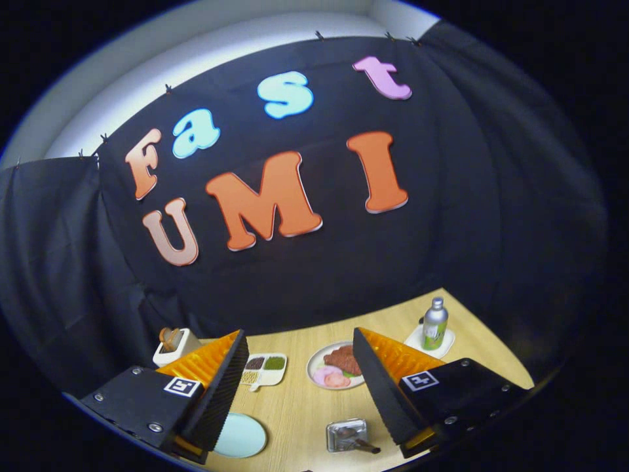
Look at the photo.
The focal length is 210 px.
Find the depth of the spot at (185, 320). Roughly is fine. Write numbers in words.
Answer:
ninety-four centimetres
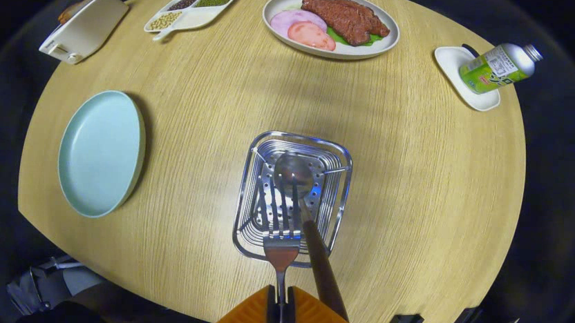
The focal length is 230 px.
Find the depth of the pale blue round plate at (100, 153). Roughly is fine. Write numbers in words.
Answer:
twenty-six centimetres
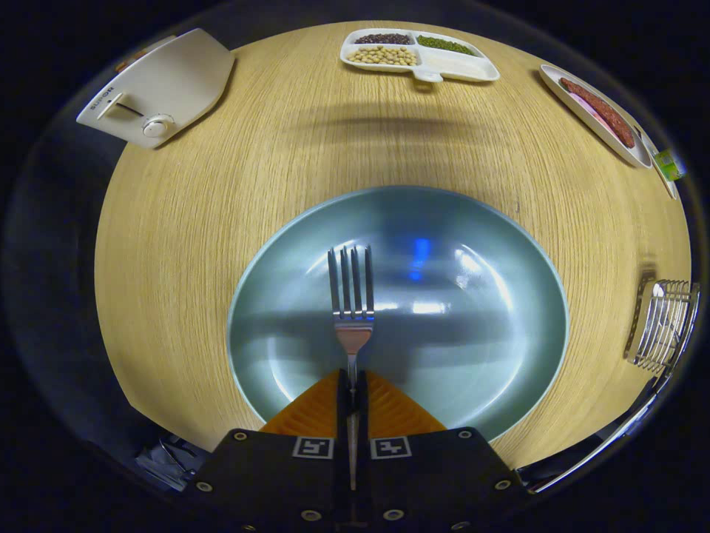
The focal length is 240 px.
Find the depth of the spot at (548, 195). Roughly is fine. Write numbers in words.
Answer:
thirteen centimetres
